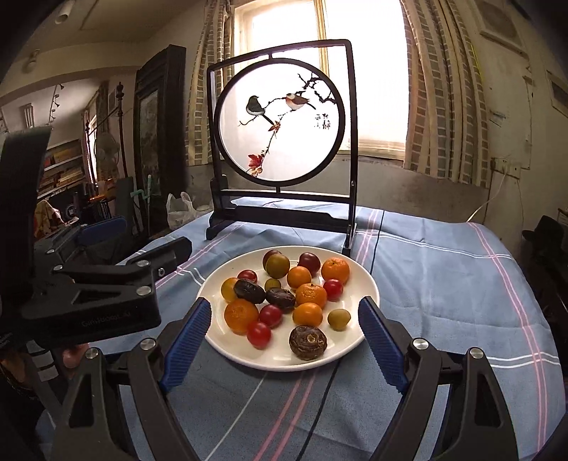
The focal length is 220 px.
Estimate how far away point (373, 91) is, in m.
0.863
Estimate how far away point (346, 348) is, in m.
0.199
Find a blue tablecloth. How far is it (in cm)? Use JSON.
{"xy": [443, 276], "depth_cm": 33.5}
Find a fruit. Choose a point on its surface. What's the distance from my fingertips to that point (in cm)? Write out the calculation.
Where the fingertips would meet: at (287, 301), depth ≈ 12.9 cm
Fruit: at (309, 294), depth ≈ 28.4 cm
Ahead = object depth − fingertip depth = 28.4 − 12.9 = 15.5 cm
Right of the fingertips ≈ 3.0 cm
Down from the fingertips ≈ 3.4 cm
Distance = √(ahead² + right² + down²) = √(15.5² + 3.0² + 3.4²) = 16.1 cm
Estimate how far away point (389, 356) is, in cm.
7.9
